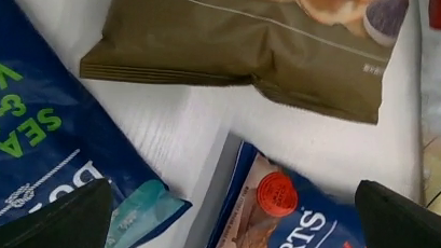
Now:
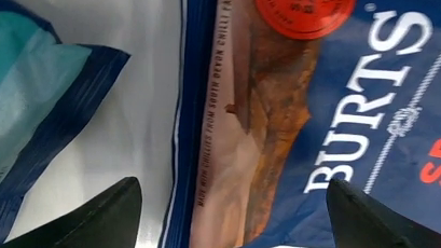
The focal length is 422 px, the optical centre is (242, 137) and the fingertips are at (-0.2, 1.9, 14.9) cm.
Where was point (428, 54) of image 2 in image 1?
[322, 231]
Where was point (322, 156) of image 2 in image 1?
out of view
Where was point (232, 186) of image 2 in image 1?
out of view
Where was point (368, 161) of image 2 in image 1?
out of view
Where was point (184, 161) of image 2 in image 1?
out of view
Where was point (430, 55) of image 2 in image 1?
[323, 232]
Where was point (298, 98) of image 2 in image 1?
[264, 240]
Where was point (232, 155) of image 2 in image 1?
out of view
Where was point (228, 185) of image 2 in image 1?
out of view
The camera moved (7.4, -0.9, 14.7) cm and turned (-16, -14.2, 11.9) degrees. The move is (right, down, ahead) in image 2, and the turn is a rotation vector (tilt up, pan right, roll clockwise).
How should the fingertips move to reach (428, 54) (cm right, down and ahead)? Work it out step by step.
In image 1: (322, 231)
Lens distortion: small
Corrected for the turn = (322, 231) rotated by (16, 14.2, -11.9) degrees = (442, 84)
Parallax in y = 84 − 54 = 30 px
Pixels from centre = 84 − 137 = -53 px
Depth = (focal length × move down − pixels from centre × move ahead) ÷ parallax = (422 × (-0.9) − (-53) × 14.7) ÷ 30 = (-379.8 − (-779.1)) ÷ 30 = 399.3 ÷ 30 = 13.3 cm
Right of the camera = (x − centre x) × depth ÷ focal length = (428 − 242) × 13.3 ÷ 422 = 5.9 cm
Down from the camera = (y − centre y) × depth ÷ focal length = (54 − 137) × 13.3 ÷ 422 = -2.6 cm
From the fingertips = (right, down, depth) − fingertips = (5.9, -2.6, 13.3) − (-0.2, 1.9, 14.9) = (6.1, -4.5, -1.6) cm
Is that point where the fingertips would close? no
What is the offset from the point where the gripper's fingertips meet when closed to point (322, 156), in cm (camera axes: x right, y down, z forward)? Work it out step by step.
In image 1: out of view, so can't triangulate
Depth by eye ≈ 15.5 cm
Right of the camera = (x − centre x) × depth ÷ focal length = (322 − 242) × 15.5 ÷ 422 = 2.9 cm
Down from the camera = (y − centre y) × depth ÷ focal length = (156 − 137) × 15.5 ÷ 422 = 0.7 cm
From the fingertips = (right, down, depth) − fingertips = (2.9, 0.7, 15.5) − (-0.2, 1.9, 14.9) = (3.1, -1.2, 0.6) cm
Is that point where the fingertips would close? maybe
